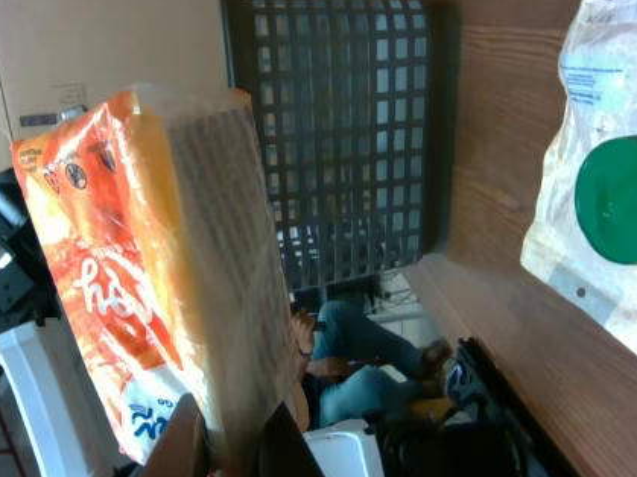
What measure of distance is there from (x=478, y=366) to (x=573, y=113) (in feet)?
1.069

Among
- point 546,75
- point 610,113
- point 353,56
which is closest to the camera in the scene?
point 610,113

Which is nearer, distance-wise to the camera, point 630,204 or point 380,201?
point 630,204

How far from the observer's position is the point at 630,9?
12.31 inches

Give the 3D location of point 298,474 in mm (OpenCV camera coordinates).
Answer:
(-3, 31, 64)

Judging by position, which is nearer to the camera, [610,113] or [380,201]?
[610,113]

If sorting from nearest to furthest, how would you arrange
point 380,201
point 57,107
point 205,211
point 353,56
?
point 205,211
point 353,56
point 380,201
point 57,107

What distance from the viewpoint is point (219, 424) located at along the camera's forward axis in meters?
0.077

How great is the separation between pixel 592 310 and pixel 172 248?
39.8 centimetres

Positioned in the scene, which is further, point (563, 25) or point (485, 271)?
point (485, 271)

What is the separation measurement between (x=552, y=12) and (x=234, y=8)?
29.9 centimetres

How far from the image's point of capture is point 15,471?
11.335ft

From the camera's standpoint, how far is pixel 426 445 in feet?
1.632

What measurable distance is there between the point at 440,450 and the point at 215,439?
1.569 feet

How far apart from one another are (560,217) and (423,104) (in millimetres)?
259

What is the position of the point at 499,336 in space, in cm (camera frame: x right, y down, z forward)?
(19.6, 10.8, 57.6)

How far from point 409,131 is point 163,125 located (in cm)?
58.8

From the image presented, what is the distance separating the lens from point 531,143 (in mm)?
488

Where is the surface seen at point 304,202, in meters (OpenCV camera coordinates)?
(-0.019, -0.045, 0.625)

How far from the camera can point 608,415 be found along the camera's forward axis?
42.1cm

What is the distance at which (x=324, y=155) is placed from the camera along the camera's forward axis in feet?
1.998

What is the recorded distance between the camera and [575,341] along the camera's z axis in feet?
1.482

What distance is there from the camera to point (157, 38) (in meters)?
0.835
